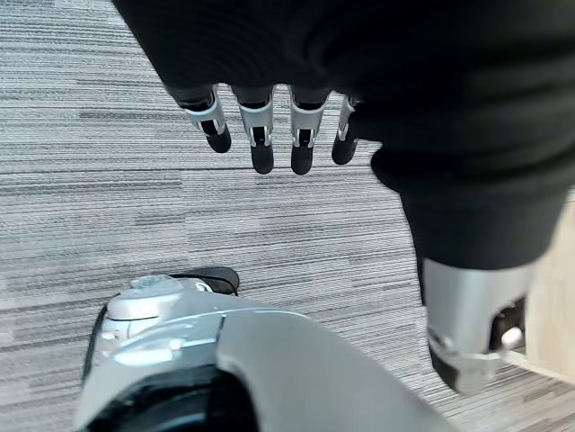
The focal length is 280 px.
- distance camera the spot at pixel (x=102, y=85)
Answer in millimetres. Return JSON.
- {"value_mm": 548}
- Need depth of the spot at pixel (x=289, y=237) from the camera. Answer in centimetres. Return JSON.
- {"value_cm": 61.8}
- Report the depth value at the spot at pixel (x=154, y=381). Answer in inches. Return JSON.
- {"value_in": 4.9}
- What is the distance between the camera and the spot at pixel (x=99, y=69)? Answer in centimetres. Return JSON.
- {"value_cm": 54.9}
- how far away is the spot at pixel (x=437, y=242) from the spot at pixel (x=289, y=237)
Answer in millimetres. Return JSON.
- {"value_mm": 557}
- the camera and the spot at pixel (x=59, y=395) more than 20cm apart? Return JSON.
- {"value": true}
